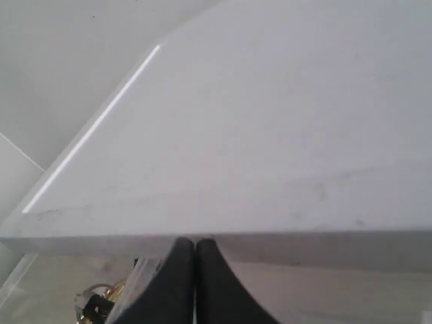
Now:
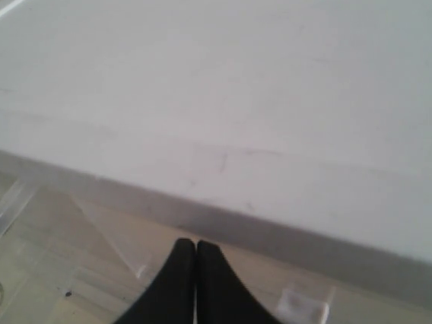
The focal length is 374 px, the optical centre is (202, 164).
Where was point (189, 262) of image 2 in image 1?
on the gripper
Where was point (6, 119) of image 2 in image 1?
[111, 209]
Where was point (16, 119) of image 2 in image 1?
[118, 207]
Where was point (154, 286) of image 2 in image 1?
on the gripper
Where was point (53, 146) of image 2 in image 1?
[149, 219]
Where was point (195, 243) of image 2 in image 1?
on the gripper
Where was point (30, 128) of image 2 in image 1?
[130, 211]
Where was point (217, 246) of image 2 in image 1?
on the gripper
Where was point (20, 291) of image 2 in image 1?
out of view
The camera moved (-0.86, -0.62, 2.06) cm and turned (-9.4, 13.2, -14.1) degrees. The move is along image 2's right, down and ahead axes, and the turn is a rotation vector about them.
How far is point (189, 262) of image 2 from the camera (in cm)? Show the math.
Match in image 1: it moves with the camera, so can't triangulate
Depth ≈ 9.8 cm
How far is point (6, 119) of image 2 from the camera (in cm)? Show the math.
Match in image 1: (111, 209)
Lens distortion: small
Without the rotation = (111, 209) rotated by (9.4, -13.2, 14.1) degrees = (12, 112)
Disparity in y = 112 − 119 = -7 px, too small to triangulate
Depth ≈ 15.4 cm
